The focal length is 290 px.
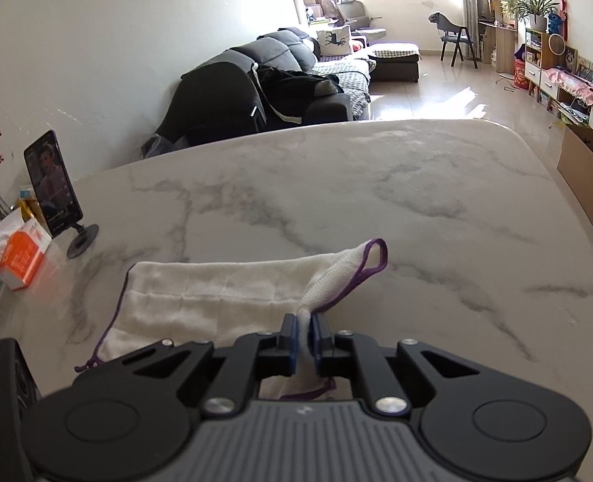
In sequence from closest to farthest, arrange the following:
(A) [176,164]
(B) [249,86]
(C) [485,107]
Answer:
(A) [176,164], (B) [249,86], (C) [485,107]

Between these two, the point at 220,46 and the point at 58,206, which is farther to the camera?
the point at 220,46

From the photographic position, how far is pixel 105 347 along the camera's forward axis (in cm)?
24.2

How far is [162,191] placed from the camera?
0.464 meters

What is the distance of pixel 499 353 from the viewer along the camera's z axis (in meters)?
0.165

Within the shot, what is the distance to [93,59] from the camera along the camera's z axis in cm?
75.5

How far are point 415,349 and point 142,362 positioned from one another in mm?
82

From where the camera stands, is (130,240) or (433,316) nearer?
(433,316)

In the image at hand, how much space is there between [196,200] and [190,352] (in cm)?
35.9

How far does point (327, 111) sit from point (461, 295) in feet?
3.523

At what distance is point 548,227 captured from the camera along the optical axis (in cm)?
22.3

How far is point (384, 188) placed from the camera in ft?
1.066

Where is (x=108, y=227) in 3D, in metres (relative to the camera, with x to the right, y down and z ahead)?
(-0.327, -0.026, 0.433)

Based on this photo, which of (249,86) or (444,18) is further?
(444,18)

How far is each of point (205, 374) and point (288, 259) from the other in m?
0.211

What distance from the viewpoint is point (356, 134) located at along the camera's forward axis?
434 millimetres

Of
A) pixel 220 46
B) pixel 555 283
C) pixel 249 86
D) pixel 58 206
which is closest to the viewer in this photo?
pixel 555 283

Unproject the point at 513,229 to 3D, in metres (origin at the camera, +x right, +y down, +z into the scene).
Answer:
(0.218, -0.013, 0.235)

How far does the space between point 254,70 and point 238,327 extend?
123.0cm

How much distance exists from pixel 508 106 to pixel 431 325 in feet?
9.780

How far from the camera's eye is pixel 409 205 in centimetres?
29.6

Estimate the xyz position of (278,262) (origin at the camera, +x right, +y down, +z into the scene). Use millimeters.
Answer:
(-16, 20, 270)

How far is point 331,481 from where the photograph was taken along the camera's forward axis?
3.5 cm
